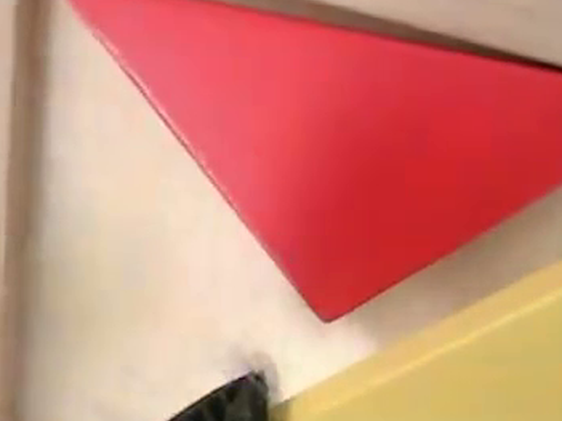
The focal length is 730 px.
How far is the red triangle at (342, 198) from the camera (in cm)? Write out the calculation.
Actual size ~ 4.8 cm
Endpoints: (319, 316), (375, 34)
Apparent size = sqrt((375 - 319)**2 + (316 - 34)**2) = 288 px
Distance from the camera = focal length * actual size / apparent size = 730 * 4.8 / 288 = 12.2 cm
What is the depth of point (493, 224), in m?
0.119
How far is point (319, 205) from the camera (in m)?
0.119
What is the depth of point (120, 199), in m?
0.131
